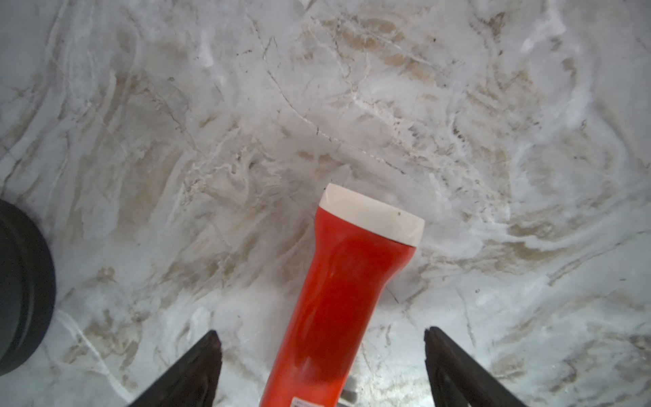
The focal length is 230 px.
| pre-approach gripper alignment for the red flashlight seen at x=337, y=299 (inches) | right 0.3 / up 0.5 |
| gripper approach distance the red flashlight seen at x=337, y=299 (inches) | 0.4 |
